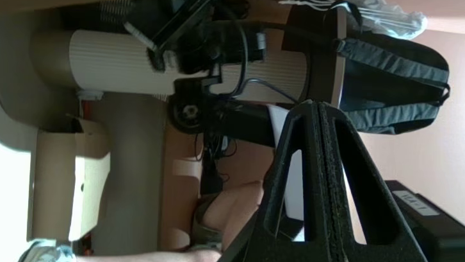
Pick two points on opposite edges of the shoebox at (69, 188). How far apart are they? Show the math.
Physical size ≈ 32.9 cm
Endpoints: (67, 240), (74, 119)
Apparent size = √((74 − 67)² + (240 − 119)²) = 121 px
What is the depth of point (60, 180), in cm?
102.7
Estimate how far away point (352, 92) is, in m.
0.893
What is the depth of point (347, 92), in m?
0.890
